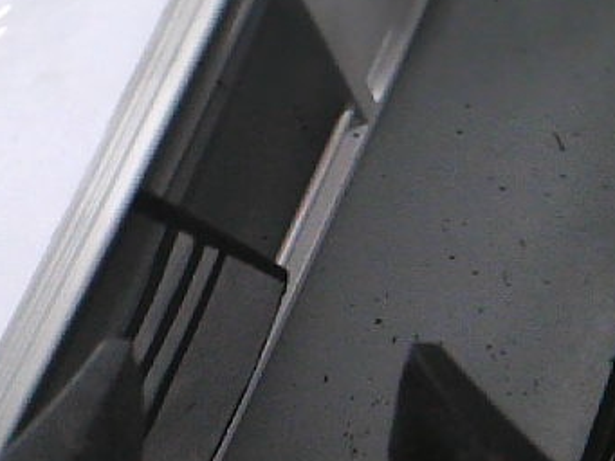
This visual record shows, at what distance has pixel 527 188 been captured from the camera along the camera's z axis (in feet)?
3.590

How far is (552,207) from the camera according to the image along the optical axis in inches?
42.68

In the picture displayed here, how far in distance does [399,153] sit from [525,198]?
0.536 ft

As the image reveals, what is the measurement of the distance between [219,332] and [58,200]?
0.901 feet

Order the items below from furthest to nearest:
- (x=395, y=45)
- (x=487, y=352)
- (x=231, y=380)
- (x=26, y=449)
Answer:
(x=487, y=352) > (x=395, y=45) > (x=231, y=380) > (x=26, y=449)

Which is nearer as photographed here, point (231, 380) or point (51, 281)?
point (51, 281)

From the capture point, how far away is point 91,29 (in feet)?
1.025

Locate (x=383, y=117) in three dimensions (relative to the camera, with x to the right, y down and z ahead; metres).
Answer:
(0.098, -0.146, 1.149)

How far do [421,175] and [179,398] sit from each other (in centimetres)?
62.8

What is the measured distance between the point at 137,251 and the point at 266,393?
696 mm

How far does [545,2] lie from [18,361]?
97.1 centimetres

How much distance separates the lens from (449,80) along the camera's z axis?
1.140 meters

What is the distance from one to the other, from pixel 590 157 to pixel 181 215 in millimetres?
741

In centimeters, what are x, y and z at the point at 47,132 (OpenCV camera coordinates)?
(-9.2, -3.5, 31.1)

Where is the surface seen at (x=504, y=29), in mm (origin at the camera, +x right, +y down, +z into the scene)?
(252, -258, 1138)

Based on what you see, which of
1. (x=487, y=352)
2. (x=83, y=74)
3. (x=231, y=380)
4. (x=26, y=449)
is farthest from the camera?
(x=487, y=352)

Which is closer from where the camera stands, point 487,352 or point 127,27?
point 127,27

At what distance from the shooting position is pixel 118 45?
0.319 metres

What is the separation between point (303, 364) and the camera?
3.639ft

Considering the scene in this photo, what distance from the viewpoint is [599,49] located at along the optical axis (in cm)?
110.8

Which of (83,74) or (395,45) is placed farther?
(395,45)

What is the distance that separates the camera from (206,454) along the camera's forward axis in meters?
0.667

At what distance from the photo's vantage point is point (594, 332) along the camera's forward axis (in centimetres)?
104.7
